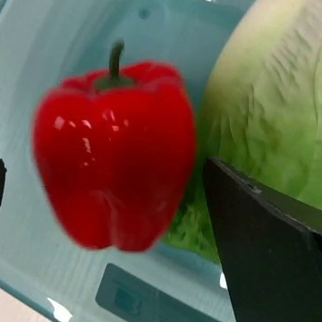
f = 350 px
[request] How far would my fingertips travel in a straight line to get to the translucent teal bin at pixel (0, 88), in meters?
[reply] 0.09 meters.
[request] So is the cabbage at pixel (308, 105) closer to the fingertips, or the small red plastic pepper at pixel (114, 155)?
[reply] The small red plastic pepper.
